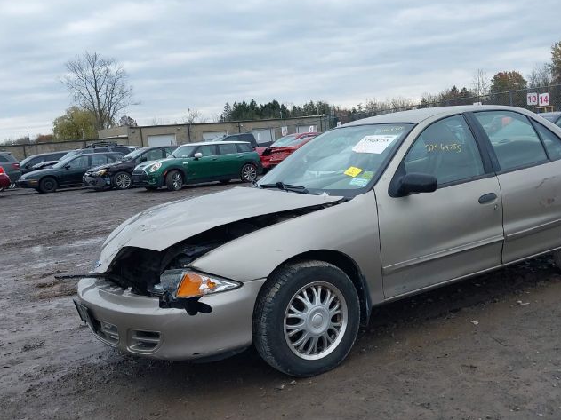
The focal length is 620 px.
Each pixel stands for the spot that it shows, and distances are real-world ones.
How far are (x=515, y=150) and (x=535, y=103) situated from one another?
23609 millimetres

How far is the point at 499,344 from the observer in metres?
4.14

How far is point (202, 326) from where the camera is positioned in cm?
354

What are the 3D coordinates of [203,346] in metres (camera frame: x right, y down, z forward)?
(-0.44, 0.78, 3.57)

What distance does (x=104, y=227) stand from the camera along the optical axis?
12.0 m

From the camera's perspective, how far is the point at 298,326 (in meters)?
3.78

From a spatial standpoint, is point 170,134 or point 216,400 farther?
point 170,134

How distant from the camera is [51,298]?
21.7ft

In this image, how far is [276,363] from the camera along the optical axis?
3.70m

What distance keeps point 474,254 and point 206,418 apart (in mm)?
2327

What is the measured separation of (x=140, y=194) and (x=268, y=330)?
1695cm

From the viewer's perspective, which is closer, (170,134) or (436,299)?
(436,299)

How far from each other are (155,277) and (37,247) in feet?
23.3

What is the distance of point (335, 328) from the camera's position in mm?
3961

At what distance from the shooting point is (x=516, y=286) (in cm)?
542

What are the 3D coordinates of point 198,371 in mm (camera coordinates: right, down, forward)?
(-548, 1089, 4194)

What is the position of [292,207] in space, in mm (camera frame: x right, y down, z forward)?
(77, -17, 4049)

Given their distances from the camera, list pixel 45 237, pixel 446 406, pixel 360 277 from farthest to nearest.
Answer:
pixel 45 237, pixel 360 277, pixel 446 406

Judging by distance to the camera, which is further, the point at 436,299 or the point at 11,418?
the point at 436,299

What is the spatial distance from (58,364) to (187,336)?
156 cm

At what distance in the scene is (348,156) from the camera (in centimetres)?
475

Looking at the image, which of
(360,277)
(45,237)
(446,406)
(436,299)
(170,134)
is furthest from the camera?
(170,134)

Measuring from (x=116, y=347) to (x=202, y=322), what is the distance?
0.71 m
